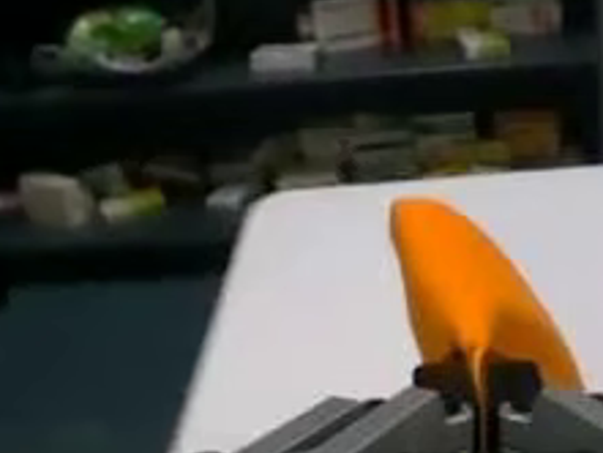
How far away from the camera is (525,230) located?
600mm

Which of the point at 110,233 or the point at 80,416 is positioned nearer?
the point at 80,416

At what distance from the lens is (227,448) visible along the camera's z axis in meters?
0.478

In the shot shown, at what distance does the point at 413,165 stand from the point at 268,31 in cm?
43.7

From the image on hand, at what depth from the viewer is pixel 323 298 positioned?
575mm

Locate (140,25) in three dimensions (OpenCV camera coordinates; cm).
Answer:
(-30.8, -39.2, 178.7)

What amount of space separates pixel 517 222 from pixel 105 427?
4.211ft

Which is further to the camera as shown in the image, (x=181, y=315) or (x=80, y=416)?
(x=181, y=315)

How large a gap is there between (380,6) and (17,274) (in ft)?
3.530

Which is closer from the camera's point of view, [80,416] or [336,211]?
[336,211]

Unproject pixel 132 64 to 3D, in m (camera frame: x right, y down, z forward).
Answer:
(-0.323, -0.317, 1.793)

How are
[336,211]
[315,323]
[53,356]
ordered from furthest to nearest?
[53,356]
[336,211]
[315,323]

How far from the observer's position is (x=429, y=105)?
6.512ft

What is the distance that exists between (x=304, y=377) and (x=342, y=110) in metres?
1.543

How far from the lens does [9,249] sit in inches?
81.12

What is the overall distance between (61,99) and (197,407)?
144.6 centimetres

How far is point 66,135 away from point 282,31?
0.558 metres

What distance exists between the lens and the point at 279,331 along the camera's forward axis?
55.6 centimetres

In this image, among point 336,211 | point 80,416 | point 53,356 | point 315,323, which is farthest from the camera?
point 53,356

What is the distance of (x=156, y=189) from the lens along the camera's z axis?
2.092 metres

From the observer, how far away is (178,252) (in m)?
2.205

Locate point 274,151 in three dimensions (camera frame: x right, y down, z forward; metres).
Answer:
(-0.055, -0.168, 2.026)

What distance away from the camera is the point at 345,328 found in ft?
1.795
